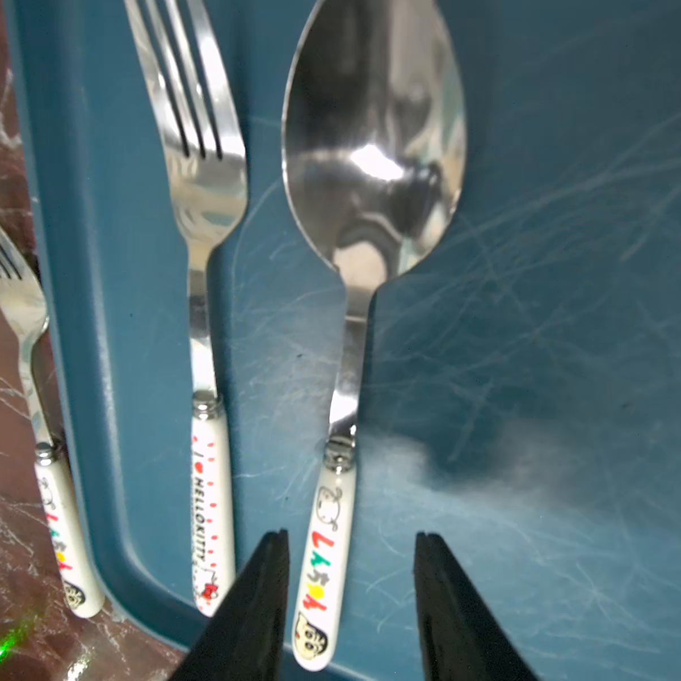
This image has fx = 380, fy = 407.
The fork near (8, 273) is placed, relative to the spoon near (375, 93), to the left in this shot.
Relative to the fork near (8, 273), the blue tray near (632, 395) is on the right in the image.
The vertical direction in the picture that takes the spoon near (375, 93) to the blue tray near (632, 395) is down.
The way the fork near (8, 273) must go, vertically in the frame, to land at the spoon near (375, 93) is up.
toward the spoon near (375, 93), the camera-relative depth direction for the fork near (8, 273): closer
